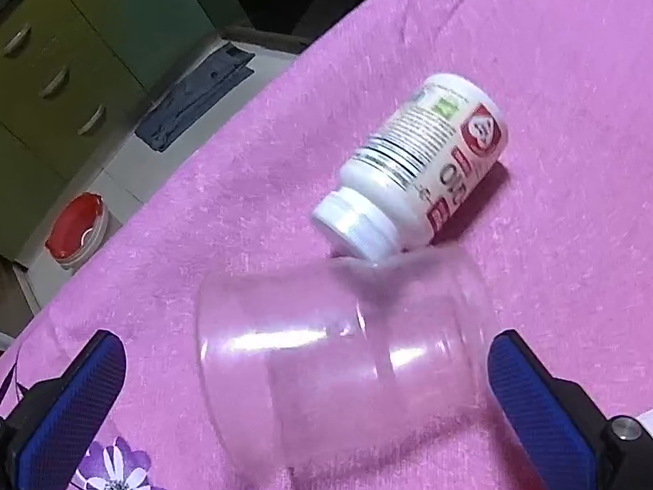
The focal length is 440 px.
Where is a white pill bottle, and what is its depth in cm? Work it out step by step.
Location: (415, 167)
Opposite edges: (368, 137), (456, 211)
Span in pixels = √((456 - 368)² + (211 - 137)²) = 115 px
Actual span ≈ 4.4 cm
Distance = focal length × actual span / span in pixels = 440 × 4.4 / 115 = 16.8 cm
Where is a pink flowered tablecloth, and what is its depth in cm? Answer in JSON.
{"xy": [628, 175], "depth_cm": 15.4}
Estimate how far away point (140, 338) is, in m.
0.201
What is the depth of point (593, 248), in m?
0.148
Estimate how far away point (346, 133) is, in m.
0.217
